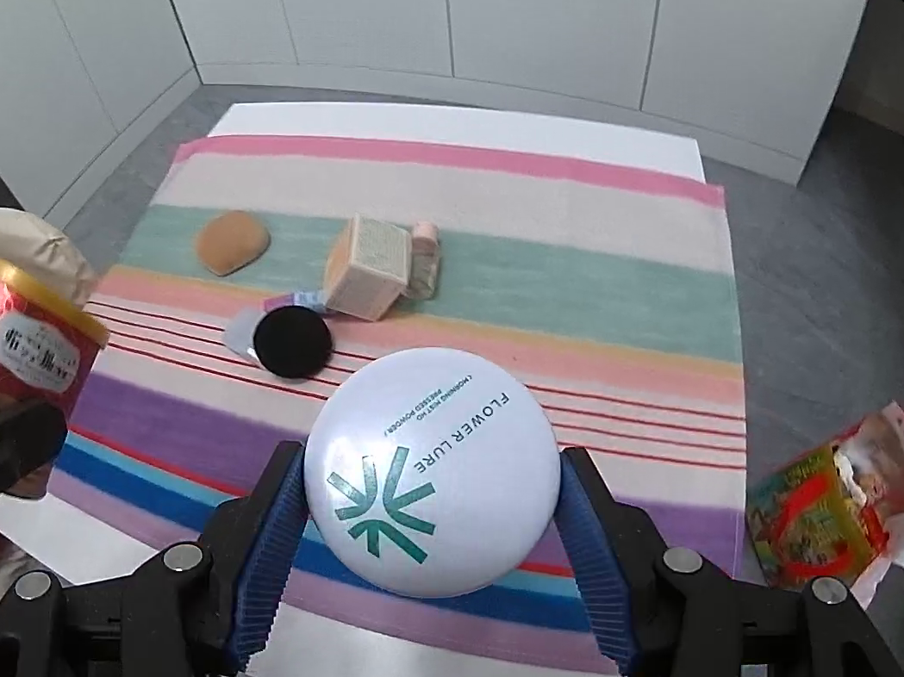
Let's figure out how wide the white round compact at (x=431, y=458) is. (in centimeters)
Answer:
It measures about 5.5 cm.
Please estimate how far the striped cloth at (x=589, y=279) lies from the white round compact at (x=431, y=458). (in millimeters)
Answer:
About 316 mm.
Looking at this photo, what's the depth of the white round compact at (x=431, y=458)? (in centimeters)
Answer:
Maybe 10.9 cm.
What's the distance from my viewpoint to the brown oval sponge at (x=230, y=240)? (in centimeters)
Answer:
About 43.6 cm from the camera.
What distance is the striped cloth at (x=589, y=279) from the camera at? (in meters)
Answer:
Close to 0.393 m.
